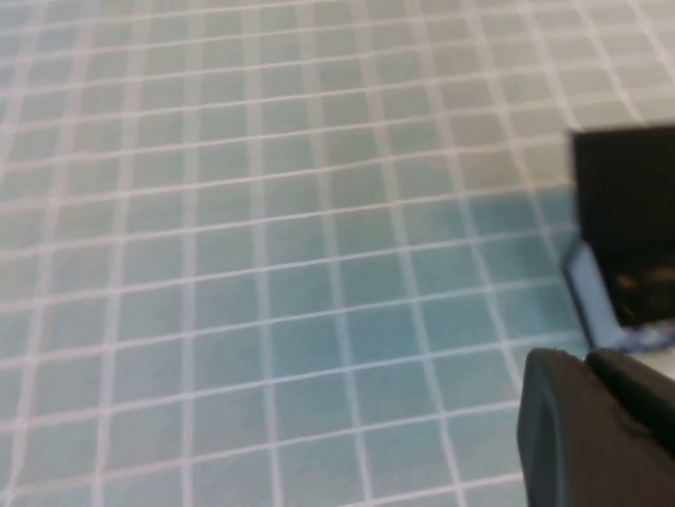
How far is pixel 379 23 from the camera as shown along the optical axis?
566mm

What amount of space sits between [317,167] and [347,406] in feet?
0.618

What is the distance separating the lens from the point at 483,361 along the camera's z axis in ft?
1.254

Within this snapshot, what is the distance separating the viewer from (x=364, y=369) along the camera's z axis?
386mm

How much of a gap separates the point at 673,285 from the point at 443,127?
206 mm

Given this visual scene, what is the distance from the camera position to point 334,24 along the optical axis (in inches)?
22.40

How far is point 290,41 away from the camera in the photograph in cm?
56.0

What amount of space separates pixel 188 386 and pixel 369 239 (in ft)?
0.505

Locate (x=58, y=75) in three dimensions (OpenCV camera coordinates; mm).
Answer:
(-237, -161, 555)

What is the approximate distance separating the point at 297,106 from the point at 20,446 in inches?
12.34

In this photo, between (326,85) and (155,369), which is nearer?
(155,369)

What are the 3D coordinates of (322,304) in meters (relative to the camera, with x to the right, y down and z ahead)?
(-0.007, 0.028, 0.412)

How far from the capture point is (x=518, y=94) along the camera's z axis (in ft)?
1.659

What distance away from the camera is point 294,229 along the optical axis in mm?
448

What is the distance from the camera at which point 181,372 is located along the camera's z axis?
393mm

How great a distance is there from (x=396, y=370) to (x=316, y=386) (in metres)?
0.049

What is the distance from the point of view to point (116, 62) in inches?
22.00

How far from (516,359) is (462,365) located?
3.2cm

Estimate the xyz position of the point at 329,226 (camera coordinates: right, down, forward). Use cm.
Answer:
(-0.3, -2.5, 44.7)

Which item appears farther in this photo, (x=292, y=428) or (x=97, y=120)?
(x=97, y=120)

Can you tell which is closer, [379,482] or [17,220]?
[379,482]
